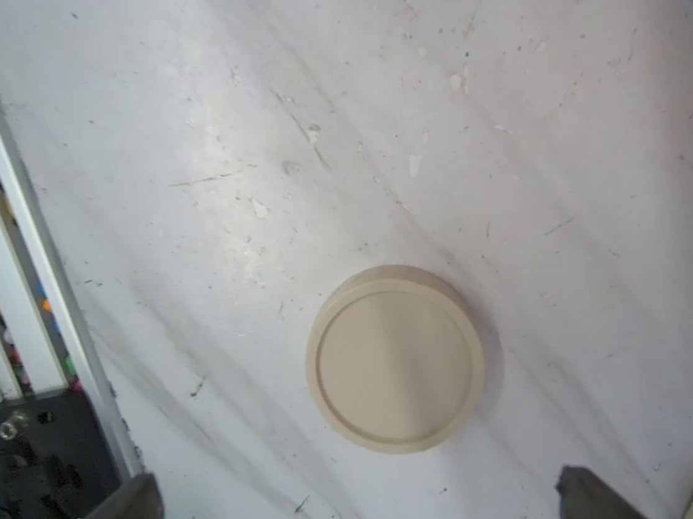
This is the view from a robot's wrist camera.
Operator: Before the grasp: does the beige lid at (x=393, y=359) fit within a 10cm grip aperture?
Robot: yes
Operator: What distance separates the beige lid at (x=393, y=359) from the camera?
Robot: 0.190m
